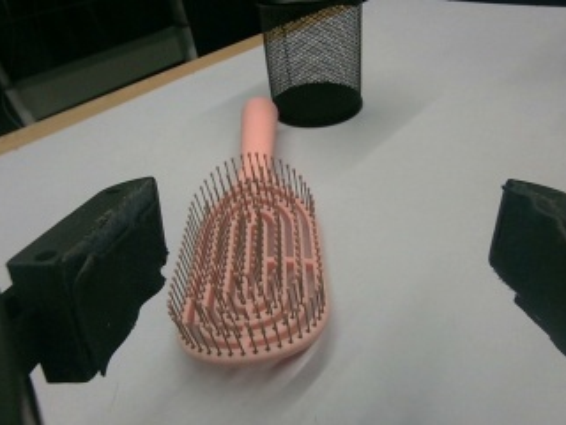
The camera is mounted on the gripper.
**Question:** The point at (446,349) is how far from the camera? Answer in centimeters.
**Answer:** I'd estimate 16.0 cm.

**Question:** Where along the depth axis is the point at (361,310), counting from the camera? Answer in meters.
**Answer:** Around 0.182 m.

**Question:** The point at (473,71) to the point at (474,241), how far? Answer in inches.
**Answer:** It's about 10.0 in.

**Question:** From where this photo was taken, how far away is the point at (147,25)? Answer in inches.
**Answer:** Approximately 64.4 in.

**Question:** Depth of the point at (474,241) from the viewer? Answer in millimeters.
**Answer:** The depth is 206 mm.

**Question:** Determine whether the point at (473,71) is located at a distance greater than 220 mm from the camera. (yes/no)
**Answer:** yes

